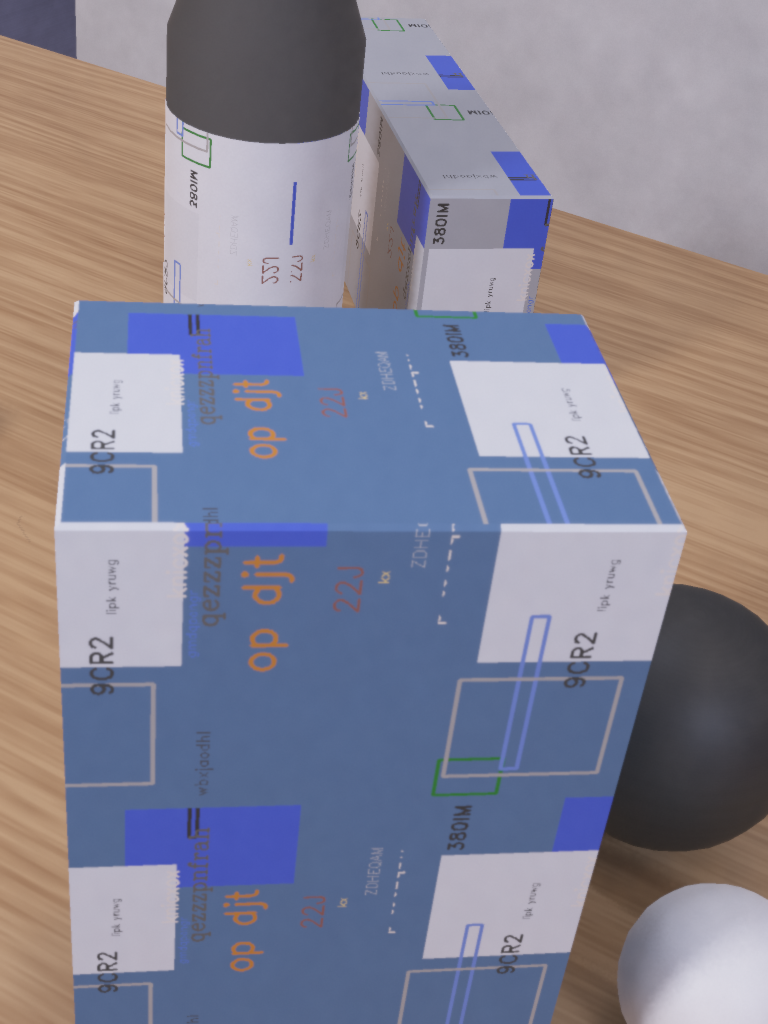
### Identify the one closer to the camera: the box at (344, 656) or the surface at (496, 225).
box at (344, 656)

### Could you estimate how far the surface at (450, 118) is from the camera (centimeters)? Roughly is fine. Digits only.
53

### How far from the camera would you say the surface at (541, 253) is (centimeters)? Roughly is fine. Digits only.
50

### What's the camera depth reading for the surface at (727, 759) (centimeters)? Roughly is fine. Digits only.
33

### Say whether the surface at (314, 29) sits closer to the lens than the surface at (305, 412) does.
no

